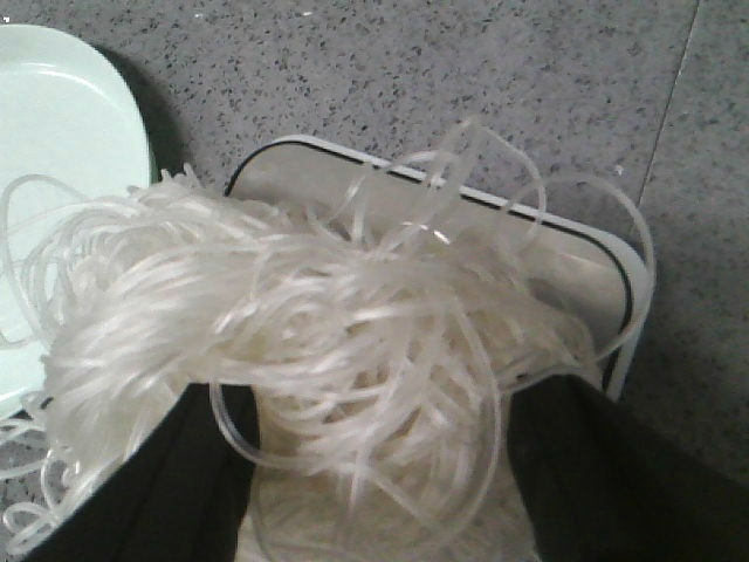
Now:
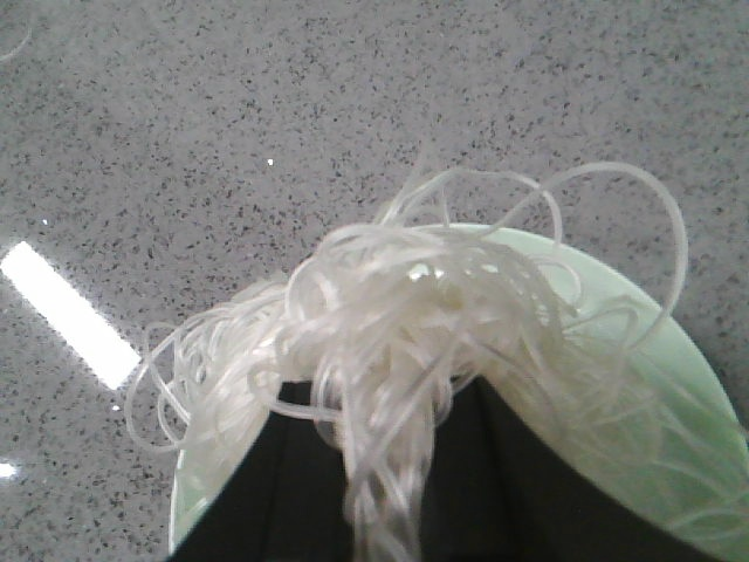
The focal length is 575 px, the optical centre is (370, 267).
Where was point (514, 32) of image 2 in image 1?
out of view
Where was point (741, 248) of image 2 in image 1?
out of view
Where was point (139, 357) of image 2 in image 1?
out of view
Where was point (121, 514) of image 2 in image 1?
out of view
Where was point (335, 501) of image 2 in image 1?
on the gripper
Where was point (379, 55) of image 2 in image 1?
out of view
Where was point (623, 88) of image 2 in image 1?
out of view
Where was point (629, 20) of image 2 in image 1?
out of view
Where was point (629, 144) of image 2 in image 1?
out of view
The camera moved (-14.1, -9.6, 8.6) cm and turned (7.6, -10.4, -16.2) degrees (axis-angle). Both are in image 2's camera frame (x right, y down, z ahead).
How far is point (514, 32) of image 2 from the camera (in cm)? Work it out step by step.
Same point in image 1: out of view, so can't triangulate
Depth by eye ≈ 28.8 cm
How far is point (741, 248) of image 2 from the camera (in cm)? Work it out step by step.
Same point in image 1: out of view, so can't triangulate
Depth by eye ≈ 21.0 cm
